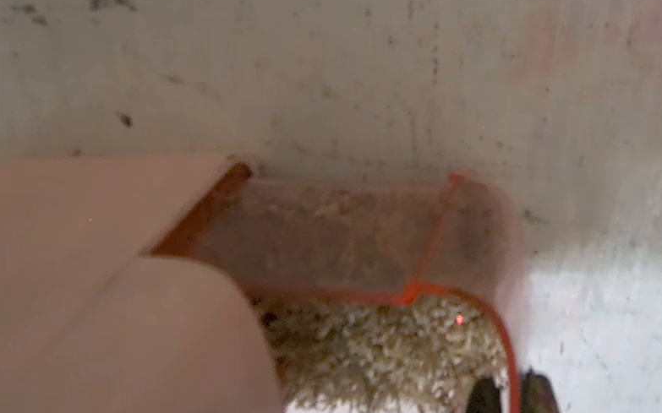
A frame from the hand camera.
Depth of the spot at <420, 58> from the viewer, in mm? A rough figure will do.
101
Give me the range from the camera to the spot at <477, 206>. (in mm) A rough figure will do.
107
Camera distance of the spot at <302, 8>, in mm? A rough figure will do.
102
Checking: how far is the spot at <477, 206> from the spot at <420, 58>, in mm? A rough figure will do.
28
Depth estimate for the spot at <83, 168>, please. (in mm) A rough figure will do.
123
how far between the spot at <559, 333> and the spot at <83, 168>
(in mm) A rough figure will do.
99
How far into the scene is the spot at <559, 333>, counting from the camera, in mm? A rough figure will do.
123
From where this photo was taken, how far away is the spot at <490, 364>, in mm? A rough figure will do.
112
